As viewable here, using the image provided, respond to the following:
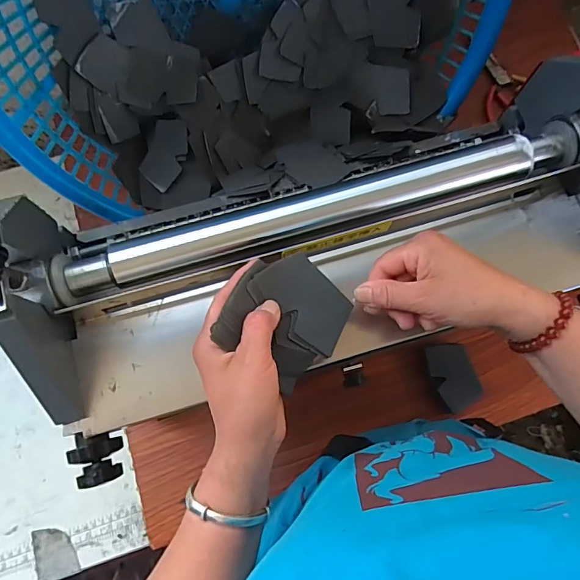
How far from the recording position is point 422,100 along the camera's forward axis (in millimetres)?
555

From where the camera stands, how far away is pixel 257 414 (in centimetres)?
30.0

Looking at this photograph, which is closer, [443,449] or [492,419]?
[443,449]

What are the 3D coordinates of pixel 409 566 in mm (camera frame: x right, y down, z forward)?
(49, 113, 181)

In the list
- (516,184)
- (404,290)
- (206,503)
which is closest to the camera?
(206,503)

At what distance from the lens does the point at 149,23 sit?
0.494 meters

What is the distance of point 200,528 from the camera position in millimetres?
299

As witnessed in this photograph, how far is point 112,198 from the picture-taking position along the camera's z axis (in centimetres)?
52.8

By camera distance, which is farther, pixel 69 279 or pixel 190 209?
pixel 190 209

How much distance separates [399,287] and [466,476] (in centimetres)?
13.8

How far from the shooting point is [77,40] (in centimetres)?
47.6

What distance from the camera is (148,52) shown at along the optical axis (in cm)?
50.9

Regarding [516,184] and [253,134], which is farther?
[253,134]

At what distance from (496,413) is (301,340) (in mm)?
343

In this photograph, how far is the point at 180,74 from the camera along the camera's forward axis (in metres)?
0.510

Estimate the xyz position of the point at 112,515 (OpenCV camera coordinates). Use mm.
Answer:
(-215, 274, 540)

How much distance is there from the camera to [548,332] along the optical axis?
0.304m

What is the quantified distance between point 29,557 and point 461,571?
0.555 m

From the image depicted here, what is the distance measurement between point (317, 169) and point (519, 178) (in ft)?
0.664

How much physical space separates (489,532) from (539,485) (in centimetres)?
5.0

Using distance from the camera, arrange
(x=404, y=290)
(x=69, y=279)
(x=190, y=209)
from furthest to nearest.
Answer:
(x=190, y=209)
(x=69, y=279)
(x=404, y=290)

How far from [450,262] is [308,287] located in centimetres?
10.9

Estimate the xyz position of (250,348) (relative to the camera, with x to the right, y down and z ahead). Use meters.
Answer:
(-0.027, 0.040, 0.305)
